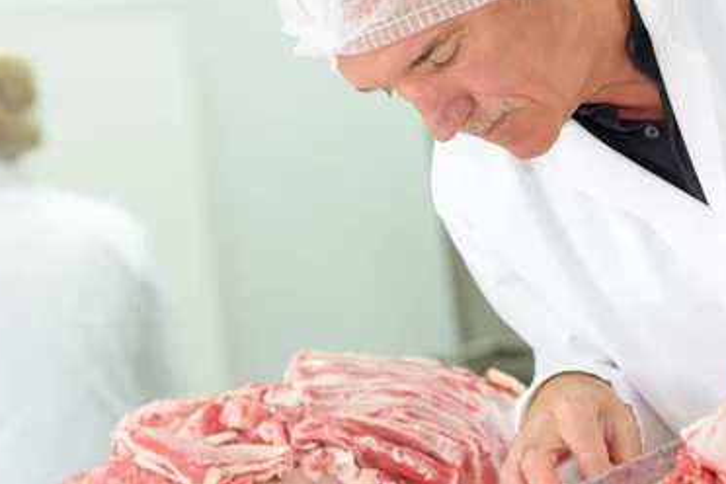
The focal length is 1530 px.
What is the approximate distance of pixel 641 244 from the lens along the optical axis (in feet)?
5.21

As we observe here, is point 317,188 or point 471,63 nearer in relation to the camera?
point 471,63

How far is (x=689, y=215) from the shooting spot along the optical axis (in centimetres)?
153

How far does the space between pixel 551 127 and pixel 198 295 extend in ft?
8.52

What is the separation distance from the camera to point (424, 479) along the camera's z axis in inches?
52.5

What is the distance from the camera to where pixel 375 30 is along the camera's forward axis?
1410mm

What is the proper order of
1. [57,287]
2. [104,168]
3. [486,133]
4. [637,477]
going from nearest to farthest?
[637,477] → [486,133] → [57,287] → [104,168]

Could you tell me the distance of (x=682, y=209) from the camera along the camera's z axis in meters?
1.53

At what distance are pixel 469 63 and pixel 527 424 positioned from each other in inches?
13.4

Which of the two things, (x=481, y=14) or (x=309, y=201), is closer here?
(x=481, y=14)

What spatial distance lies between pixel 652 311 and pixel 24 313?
1.45 meters

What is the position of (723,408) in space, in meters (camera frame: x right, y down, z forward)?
(0.25, 0.11, 1.05)

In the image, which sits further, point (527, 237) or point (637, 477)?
point (527, 237)

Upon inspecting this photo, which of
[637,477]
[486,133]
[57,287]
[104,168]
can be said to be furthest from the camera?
[104,168]

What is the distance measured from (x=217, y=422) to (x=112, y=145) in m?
2.56

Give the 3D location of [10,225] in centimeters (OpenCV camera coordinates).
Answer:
(-63, -3, 275)

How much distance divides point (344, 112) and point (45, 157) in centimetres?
81

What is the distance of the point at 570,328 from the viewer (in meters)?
1.69

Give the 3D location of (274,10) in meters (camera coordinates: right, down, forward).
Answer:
(-0.23, -0.61, 4.01)

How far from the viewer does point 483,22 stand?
1436 mm

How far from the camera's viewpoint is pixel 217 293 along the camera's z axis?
4006 mm

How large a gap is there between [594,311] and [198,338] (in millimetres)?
2442

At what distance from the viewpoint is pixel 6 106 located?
2.85m
